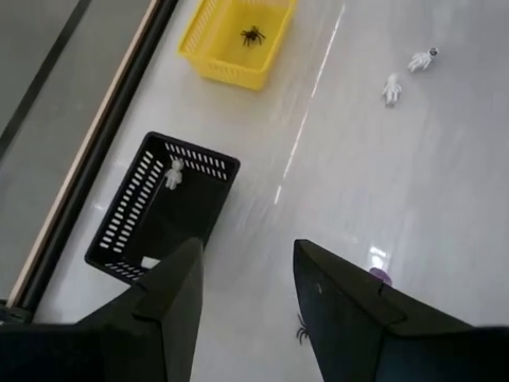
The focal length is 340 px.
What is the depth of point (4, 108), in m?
1.720
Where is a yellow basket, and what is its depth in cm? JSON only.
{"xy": [231, 38], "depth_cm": 46.2}
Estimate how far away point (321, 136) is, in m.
0.400
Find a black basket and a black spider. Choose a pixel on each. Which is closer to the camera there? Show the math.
Black basket: at (159, 207), depth: about 40.5 cm
Black spider: at (251, 34), depth: about 45.6 cm
Compare the depths: 40.5 < 45.6
Closer to the camera: black basket
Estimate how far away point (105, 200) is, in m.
0.428
